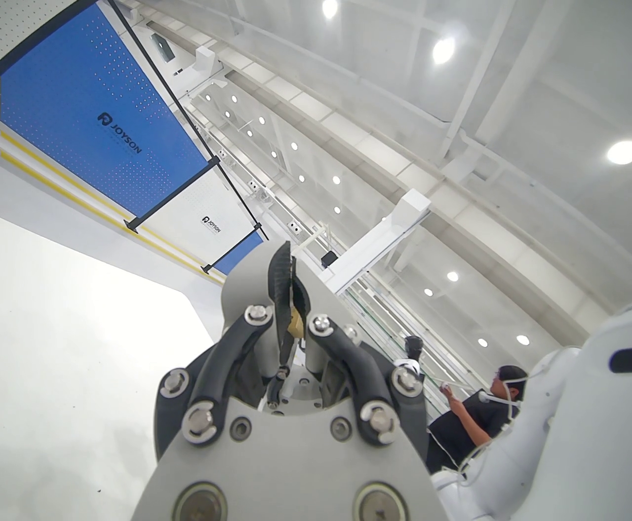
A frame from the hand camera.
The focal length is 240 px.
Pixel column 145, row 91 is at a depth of 1.66 meters.
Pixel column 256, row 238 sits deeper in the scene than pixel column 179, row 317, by 3.34 meters.
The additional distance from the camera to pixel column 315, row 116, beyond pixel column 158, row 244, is 3.72 meters.
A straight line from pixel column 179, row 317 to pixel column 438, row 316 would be 7.95 meters long.
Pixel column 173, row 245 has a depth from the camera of 2.93 meters.
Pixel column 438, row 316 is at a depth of 7.00 meters.
